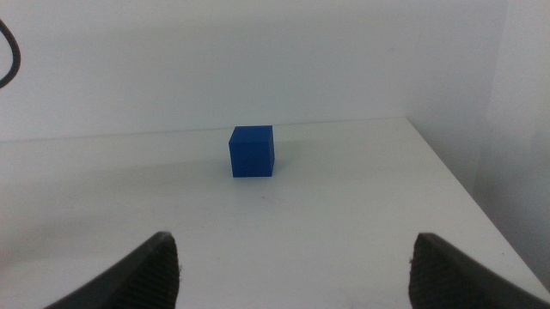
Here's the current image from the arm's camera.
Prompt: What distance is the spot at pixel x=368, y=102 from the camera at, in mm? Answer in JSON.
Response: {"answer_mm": 642}

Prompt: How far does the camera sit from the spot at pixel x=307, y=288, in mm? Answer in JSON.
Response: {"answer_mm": 318}

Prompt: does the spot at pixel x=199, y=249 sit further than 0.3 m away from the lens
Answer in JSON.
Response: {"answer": true}

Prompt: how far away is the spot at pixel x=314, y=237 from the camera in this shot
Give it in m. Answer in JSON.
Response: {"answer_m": 0.379}

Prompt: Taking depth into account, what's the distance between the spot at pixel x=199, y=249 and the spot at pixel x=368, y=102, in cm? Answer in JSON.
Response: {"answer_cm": 39.5}

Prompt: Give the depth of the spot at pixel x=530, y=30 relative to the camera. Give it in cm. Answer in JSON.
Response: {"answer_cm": 52.5}

